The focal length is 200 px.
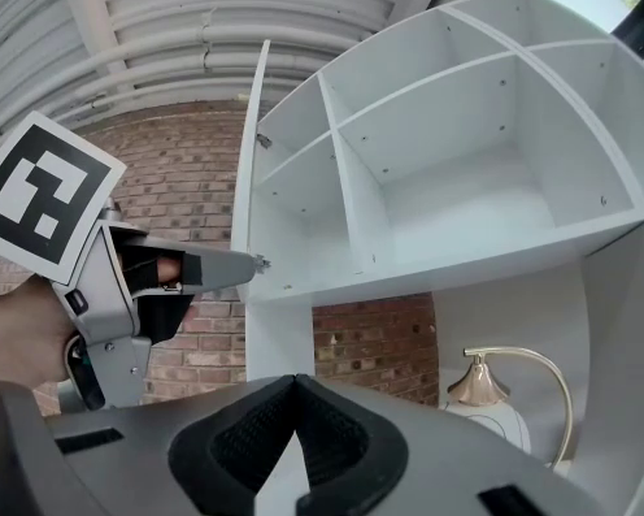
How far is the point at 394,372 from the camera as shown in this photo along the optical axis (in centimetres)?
73.2

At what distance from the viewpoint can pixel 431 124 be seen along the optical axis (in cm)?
36.7

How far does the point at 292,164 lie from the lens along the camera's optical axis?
465 mm

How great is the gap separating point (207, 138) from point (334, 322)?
3.650 feet

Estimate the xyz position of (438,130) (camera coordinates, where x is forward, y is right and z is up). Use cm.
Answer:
(38.3, 26.6, 28.9)

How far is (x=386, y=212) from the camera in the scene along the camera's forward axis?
52.5 cm

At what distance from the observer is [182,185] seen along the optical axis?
0.740 m

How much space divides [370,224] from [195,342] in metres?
0.673

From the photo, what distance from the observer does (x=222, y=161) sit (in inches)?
32.95

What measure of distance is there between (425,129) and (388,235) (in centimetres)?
25.9

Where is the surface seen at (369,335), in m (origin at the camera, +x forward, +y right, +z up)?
(0.753, 0.197, -0.311)

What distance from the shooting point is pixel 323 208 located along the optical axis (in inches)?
26.20

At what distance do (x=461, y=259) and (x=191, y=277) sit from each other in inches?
10.58

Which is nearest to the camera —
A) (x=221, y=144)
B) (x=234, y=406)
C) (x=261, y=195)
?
(x=234, y=406)

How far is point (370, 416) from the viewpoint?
59 millimetres

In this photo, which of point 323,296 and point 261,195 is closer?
point 323,296

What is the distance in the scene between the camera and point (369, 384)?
0.688 meters

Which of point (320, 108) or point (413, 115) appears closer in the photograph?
point (413, 115)

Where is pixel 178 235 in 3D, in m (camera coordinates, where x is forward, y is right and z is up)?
(0.666, -0.570, 0.102)

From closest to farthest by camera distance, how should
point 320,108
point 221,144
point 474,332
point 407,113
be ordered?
point 407,113 < point 320,108 < point 474,332 < point 221,144

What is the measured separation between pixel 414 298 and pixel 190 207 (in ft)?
3.551

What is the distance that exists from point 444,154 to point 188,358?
99.9 cm

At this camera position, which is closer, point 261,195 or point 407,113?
point 407,113
